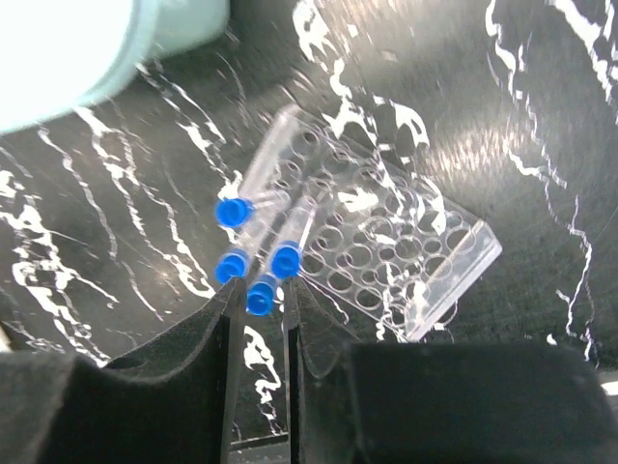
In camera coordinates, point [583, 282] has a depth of twenty-five centimetres.
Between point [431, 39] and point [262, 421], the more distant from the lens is point [262, 421].
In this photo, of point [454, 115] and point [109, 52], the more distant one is point [454, 115].
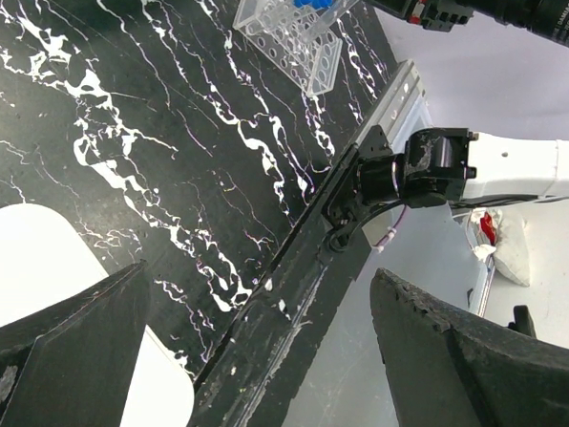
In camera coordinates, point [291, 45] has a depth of forty-eight centimetres.
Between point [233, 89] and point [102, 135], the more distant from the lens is point [233, 89].
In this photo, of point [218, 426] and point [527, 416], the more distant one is point [218, 426].
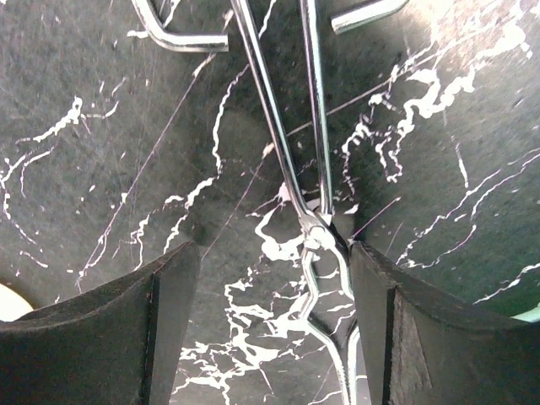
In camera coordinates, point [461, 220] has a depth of thirteen centimetres.
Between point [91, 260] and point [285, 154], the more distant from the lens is point [91, 260].
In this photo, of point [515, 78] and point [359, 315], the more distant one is point [359, 315].
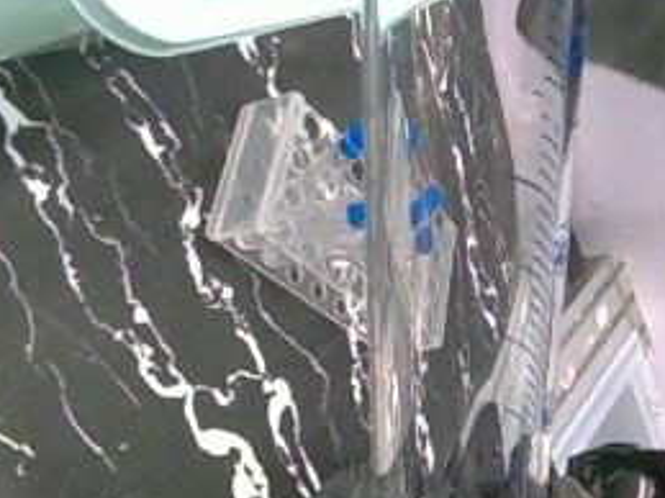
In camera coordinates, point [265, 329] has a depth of fifty-five centimetres.
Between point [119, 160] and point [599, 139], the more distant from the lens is point [599, 139].
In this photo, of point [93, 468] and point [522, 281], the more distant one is point [93, 468].
